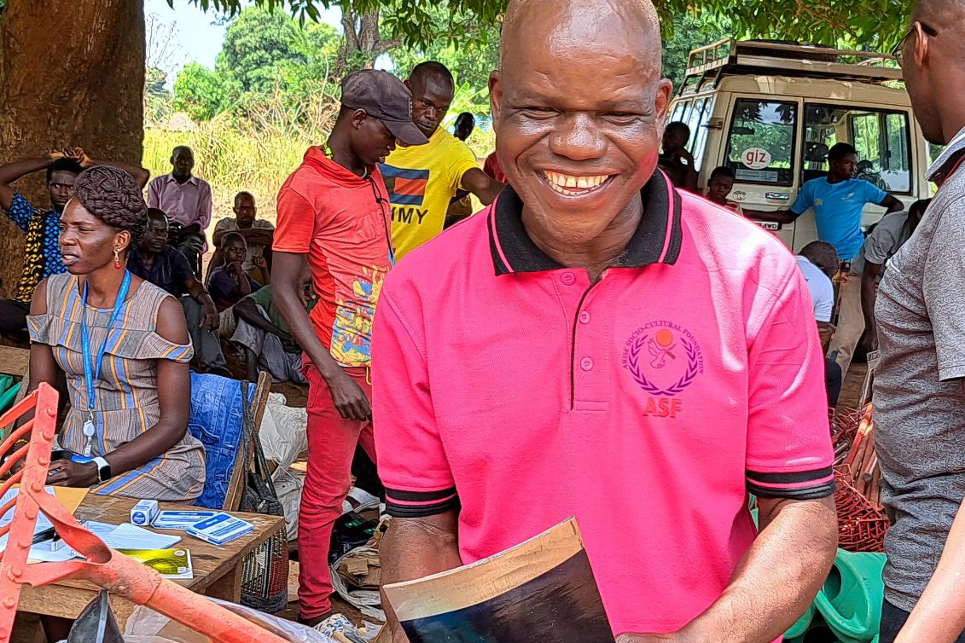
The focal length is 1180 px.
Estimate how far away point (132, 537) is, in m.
2.902
